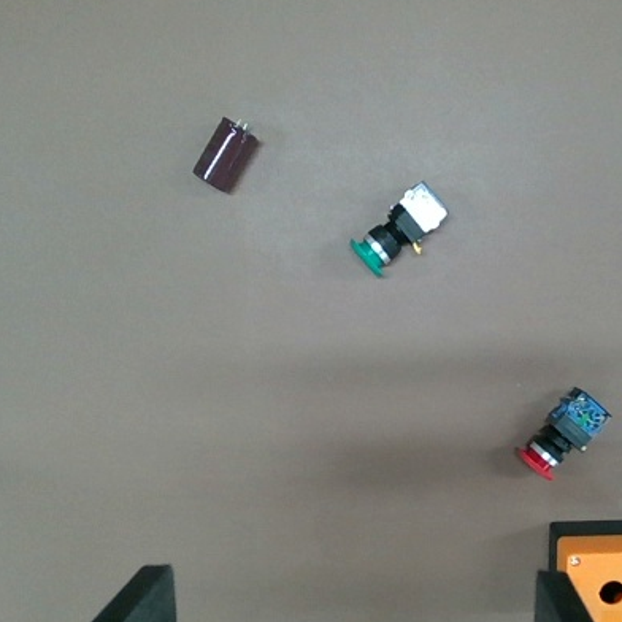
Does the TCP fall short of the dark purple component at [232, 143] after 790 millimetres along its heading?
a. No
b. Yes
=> a
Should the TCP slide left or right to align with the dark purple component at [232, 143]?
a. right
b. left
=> b
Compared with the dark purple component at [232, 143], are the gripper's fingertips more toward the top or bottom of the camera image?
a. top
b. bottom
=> b
